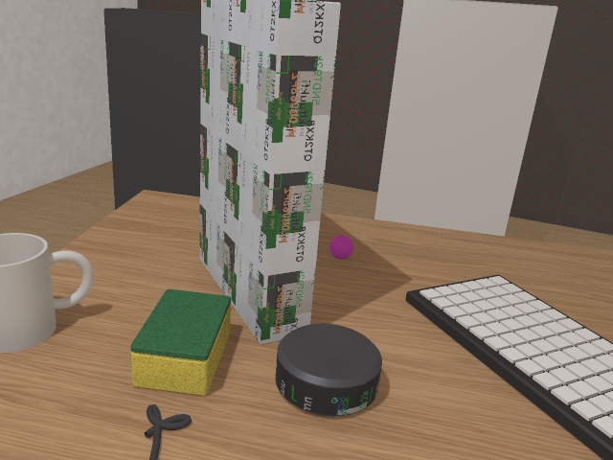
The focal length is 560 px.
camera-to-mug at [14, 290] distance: 17.8 in
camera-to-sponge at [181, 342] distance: 17.2 in
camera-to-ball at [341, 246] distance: 26.7 in
